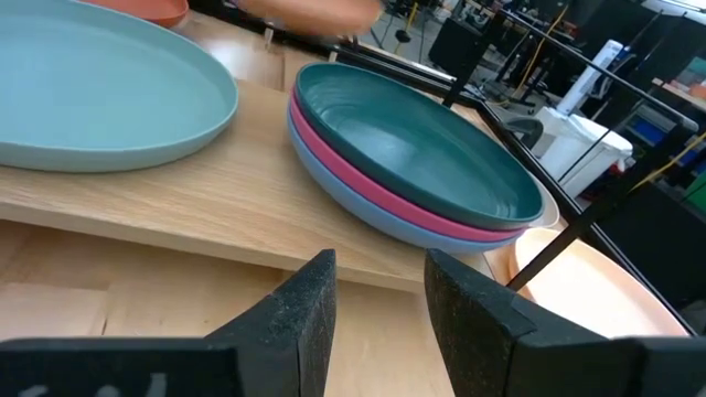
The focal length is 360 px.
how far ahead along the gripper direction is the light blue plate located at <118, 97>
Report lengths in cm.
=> ~14.7cm
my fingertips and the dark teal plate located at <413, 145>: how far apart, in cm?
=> ~21.9cm
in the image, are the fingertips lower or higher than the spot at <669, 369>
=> higher
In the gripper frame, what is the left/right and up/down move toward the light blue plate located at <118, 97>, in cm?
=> left by 16.5cm and up by 3.7cm
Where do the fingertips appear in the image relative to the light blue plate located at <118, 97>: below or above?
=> below
